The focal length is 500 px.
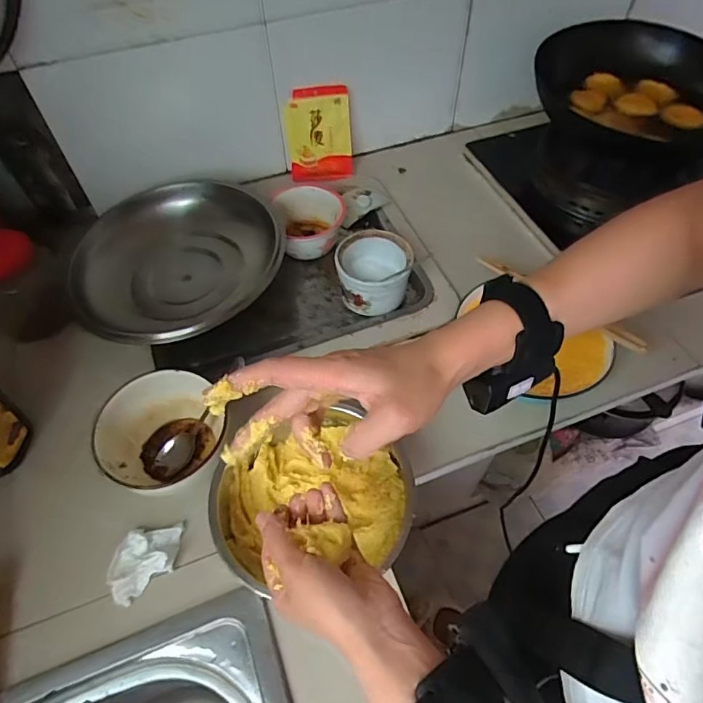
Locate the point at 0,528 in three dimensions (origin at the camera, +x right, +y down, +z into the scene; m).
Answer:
(-0.392, 0.197, 0.558)

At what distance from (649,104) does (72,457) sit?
3.276 ft

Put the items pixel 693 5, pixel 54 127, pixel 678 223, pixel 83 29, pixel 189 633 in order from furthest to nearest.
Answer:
pixel 693 5 > pixel 54 127 > pixel 83 29 > pixel 189 633 > pixel 678 223

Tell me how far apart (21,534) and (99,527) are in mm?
92

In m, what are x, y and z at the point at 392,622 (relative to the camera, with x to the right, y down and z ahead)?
(0.026, 0.171, 0.315)

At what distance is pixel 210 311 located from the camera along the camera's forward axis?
687 mm

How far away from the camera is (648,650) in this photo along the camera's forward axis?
24.3 cm

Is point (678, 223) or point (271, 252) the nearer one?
point (678, 223)

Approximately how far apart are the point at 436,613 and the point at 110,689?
82.6 centimetres

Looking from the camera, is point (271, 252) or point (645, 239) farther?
point (271, 252)

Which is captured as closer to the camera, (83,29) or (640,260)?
(640,260)

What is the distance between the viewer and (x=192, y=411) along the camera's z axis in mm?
603

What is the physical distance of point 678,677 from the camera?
23.1 cm

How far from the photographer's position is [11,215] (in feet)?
2.276

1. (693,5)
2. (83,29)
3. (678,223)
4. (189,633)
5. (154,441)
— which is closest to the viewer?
(678,223)

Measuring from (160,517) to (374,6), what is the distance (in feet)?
2.576

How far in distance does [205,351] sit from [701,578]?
589 millimetres

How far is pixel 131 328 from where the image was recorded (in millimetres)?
637

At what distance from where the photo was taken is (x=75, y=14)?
0.635 meters

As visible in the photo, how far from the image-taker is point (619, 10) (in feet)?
3.314

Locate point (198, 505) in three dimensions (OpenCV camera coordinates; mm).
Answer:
(-169, 170, 554)

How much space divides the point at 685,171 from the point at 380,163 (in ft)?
1.624

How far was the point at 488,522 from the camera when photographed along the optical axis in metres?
1.259
